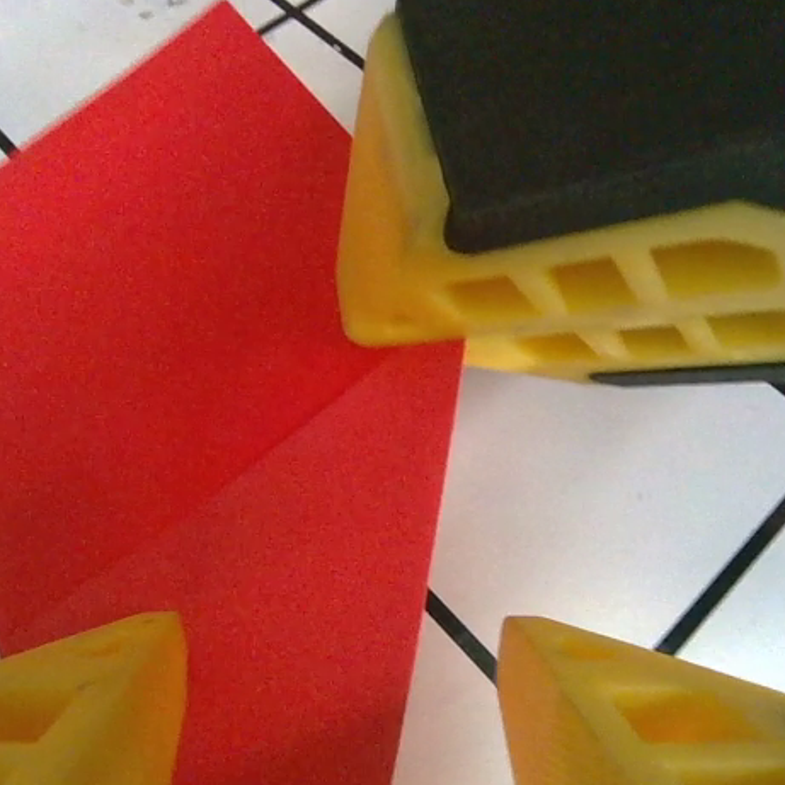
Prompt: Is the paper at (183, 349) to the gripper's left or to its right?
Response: Left.

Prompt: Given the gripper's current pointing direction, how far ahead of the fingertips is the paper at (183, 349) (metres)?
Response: Approx. 0.074 m.

